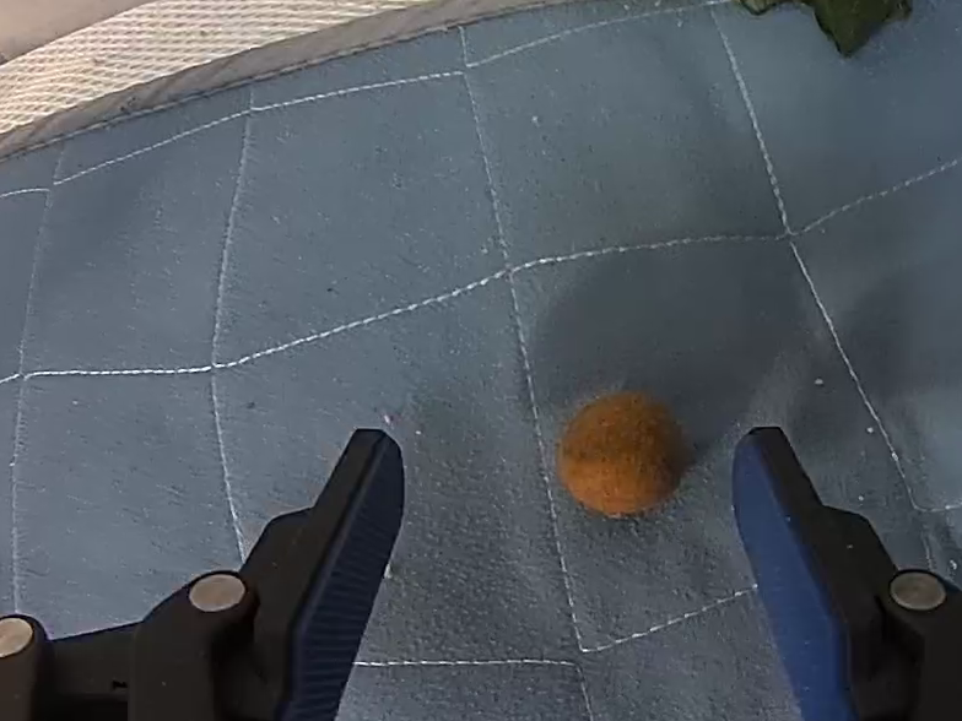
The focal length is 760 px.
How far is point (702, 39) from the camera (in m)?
0.189
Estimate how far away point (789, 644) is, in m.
0.082
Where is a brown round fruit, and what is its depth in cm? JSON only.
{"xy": [620, 455], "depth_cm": 12.0}
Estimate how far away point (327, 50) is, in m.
0.204
